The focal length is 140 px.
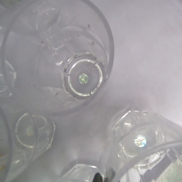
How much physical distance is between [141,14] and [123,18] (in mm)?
24

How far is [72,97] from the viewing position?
0.192m

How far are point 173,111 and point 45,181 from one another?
18.5cm

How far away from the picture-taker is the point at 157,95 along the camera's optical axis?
6.74 inches

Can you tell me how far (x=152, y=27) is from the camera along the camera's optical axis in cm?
18.0

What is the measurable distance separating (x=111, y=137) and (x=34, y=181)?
0.117 m

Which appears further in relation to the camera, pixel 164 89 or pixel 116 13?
pixel 116 13

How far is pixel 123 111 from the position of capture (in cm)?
17.8

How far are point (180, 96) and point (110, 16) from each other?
0.134 metres

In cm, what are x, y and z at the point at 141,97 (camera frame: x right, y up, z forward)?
(6.5, -0.8, 17.5)

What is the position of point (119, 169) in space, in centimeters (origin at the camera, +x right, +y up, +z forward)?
(1.9, -4.9, 9.1)

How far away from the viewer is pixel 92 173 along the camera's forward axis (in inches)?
7.04

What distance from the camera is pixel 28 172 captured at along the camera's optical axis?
197mm

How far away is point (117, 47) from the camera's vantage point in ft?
0.617

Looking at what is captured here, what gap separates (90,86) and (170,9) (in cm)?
13.8

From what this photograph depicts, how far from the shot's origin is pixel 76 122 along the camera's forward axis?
0.623ft

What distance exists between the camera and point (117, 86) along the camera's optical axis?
183 millimetres

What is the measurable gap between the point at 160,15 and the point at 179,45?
0.145ft

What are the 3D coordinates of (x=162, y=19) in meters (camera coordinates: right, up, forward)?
(0.093, 0.086, 0.178)
